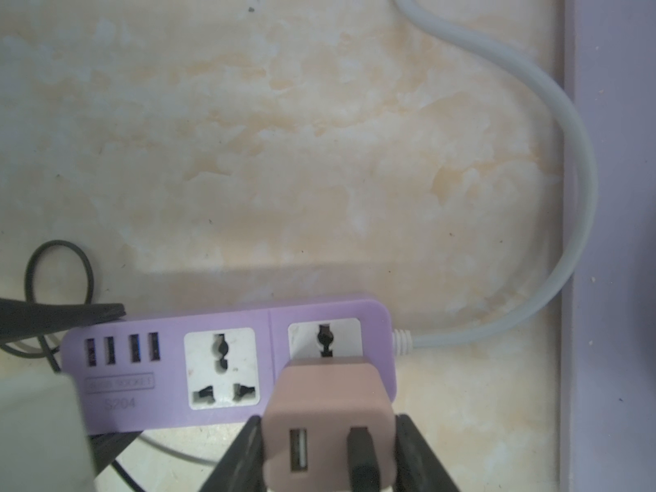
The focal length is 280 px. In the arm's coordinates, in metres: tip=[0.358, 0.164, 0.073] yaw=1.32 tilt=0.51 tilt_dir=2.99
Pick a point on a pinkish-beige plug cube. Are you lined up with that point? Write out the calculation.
Pinkish-beige plug cube: pixel (324, 400)
Spot straight below the gripper: (330, 410)
Error right in the image ≈ -0.001 m
Error up in the image ≈ 0.009 m
Image right, in the arm's axes = (cos(yaw), sin(yaw)) = (cos(1.32), sin(1.32)) = (0.248, 0.969)
Image up, in the arm's axes = (-sin(yaw), cos(yaw)) = (-0.969, 0.248)
Move = error right × image right + error up × image up = -0.001 × (0.248, 0.969) + 0.009 × (-0.969, 0.248) = (-0.009, 0.001) m
Target = tip + move = (0.358, 0.164) + (-0.009, 0.001) = (0.349, 0.165) m
Length of the move = √((-0.009)² + 0.001²) = 0.009 m
Lined up (within 0.02 m)? 0.009 < 0.02, so yes
